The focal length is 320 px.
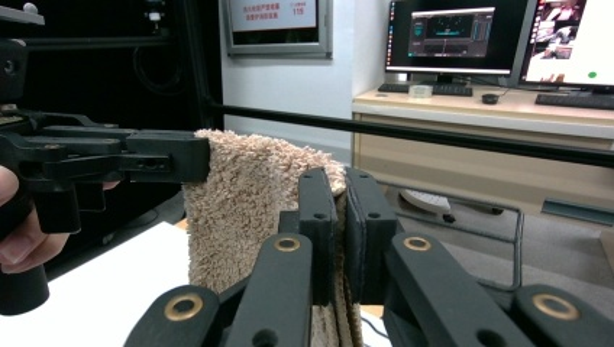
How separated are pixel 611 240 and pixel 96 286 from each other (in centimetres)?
209.7

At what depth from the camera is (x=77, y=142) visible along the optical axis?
152mm

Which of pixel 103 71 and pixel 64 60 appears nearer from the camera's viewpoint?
pixel 64 60

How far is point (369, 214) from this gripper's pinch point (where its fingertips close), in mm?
33

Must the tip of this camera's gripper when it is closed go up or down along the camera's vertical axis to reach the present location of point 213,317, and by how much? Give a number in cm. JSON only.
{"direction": "down", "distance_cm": 1.7}

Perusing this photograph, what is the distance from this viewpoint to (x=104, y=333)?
1.522ft

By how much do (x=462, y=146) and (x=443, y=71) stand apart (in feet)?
2.558

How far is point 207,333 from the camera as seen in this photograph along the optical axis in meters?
0.048

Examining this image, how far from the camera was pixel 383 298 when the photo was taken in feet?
0.261

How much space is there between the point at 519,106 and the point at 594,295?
0.849 meters

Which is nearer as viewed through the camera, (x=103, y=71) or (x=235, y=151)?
(x=235, y=151)

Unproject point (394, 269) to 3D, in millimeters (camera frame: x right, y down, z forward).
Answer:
(19, 21, 69)

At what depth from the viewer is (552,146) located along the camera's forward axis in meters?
0.870

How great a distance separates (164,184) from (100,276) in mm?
1345

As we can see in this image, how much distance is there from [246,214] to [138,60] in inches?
60.53

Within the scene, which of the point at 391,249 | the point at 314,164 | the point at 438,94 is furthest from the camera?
the point at 438,94

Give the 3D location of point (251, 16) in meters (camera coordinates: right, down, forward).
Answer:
(-0.278, -0.791, 1.580)

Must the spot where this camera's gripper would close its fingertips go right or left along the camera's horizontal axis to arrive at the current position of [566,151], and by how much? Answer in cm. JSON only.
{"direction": "right", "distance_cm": 70.2}

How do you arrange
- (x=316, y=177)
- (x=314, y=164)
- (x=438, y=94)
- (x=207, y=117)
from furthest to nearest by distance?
1. (x=207, y=117)
2. (x=438, y=94)
3. (x=314, y=164)
4. (x=316, y=177)

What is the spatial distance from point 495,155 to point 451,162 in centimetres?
17.3

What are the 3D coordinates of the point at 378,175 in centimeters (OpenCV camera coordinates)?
(36.4, 1.3, 158.9)

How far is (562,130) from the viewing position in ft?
3.574

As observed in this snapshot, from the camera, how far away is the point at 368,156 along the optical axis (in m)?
1.580

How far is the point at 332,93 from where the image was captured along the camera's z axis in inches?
58.83

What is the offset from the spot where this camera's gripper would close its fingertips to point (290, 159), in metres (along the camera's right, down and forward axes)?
(-0.016, -0.013, 0.031)

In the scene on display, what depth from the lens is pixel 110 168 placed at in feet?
0.509

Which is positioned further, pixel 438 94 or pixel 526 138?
pixel 438 94
